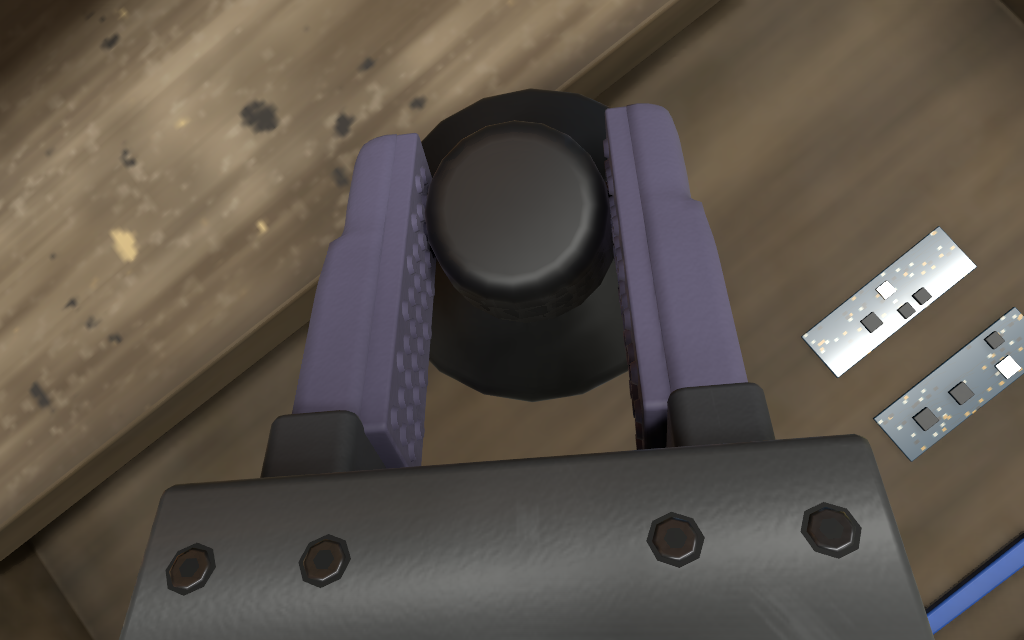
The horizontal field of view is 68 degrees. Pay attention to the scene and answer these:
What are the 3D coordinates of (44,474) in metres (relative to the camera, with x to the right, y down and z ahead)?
(-0.116, 0.038, 0.187)

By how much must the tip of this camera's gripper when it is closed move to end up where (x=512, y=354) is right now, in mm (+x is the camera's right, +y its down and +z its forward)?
(-1, 33, 8)

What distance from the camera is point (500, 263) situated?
11.3 cm

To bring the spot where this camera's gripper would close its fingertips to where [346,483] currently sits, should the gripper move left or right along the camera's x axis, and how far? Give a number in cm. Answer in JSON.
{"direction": "left", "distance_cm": 1.7}

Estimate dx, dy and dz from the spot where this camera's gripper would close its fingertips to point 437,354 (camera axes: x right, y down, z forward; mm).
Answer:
(-15, 34, 13)

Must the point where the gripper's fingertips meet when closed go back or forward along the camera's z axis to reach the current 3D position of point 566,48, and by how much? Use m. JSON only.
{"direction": "forward", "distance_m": 0.051}

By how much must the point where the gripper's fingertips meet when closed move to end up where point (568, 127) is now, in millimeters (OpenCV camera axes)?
(9, -8, 10)

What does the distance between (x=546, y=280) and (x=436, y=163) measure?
0.041 metres

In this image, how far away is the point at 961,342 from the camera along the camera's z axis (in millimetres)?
248

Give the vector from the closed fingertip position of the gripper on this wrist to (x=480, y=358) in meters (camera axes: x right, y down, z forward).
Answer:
(-0.007, 0.034, 0.010)

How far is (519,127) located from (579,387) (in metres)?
0.048

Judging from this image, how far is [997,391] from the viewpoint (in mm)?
245

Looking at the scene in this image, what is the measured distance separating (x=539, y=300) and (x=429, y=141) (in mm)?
46

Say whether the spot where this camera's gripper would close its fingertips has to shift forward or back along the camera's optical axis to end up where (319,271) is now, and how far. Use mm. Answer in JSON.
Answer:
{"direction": "forward", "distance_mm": 55}

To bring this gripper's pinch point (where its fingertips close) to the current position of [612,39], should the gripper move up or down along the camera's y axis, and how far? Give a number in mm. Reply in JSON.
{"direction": "up", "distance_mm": 38}

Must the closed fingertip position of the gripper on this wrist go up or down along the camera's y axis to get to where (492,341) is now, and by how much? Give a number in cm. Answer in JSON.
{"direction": "down", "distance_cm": 3.1}

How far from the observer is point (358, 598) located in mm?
66

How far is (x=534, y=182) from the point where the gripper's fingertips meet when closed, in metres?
0.016

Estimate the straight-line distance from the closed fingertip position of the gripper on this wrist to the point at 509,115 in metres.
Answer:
0.016

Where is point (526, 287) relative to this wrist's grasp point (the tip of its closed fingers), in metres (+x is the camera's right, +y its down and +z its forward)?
(0.001, 0.022, -0.014)
